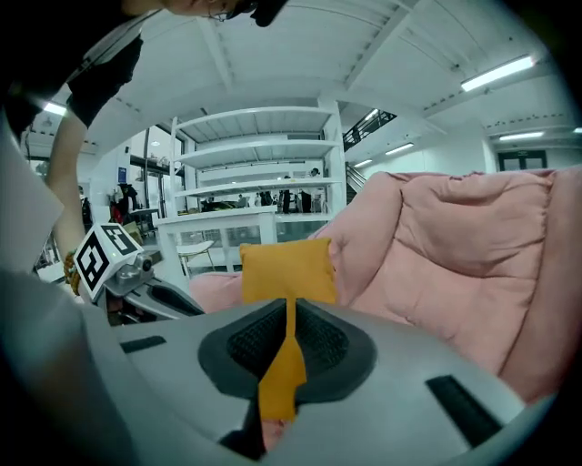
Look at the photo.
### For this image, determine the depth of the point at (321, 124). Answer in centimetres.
161.7 cm

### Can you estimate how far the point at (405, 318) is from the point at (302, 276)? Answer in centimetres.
26.2 cm

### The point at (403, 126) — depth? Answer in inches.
107.4 in

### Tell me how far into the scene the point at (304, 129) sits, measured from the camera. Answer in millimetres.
1791 mm

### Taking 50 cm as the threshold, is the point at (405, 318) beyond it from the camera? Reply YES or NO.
NO

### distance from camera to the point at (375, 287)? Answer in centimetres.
30.3 cm

